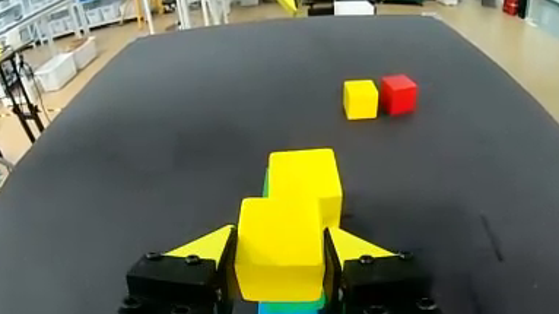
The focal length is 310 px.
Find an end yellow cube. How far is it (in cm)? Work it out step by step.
Location: (299, 173)
Edge pixels: (269, 187), (340, 187)
Size in pixels = 340 - 269 = 71 px
Physical size ≈ 3.0 cm
Distance from the camera = focal length · physical size / size in pixels = 310 · 3.0 / 71 = 13.1 cm
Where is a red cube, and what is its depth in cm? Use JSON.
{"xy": [396, 91], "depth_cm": 30.5}
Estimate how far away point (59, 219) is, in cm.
21.2
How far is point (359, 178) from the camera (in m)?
0.245
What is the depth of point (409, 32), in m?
0.519
